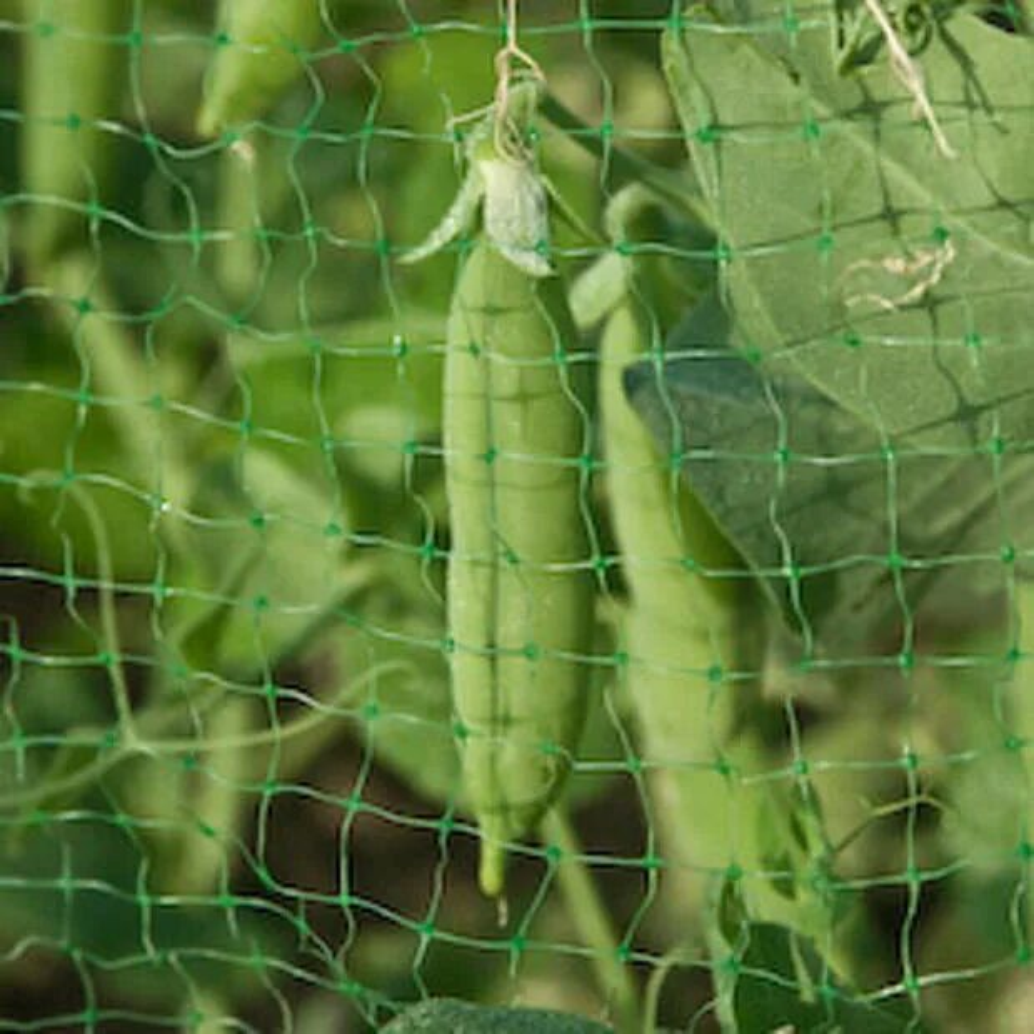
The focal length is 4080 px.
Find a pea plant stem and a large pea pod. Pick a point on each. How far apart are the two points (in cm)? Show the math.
Pea plant stem: at (592, 921), depth: about 62.0 cm
Large pea pod: at (514, 547), depth: about 52.1 cm
Gap across the image: about 5.9 cm
Depth gap = 62.0 - 52.1 = 9.9 cm
Distance = sqrt(gap across the image^2 + depth gap^2) = sqrt(5.9^2 + 9.9^2) = 11.5 cm
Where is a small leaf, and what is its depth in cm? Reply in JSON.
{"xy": [487, 1021], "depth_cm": 51.5}
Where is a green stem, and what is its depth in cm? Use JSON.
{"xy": [124, 387], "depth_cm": 63.8}
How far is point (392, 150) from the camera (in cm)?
64.7
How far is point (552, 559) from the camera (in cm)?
52.4
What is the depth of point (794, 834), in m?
0.55
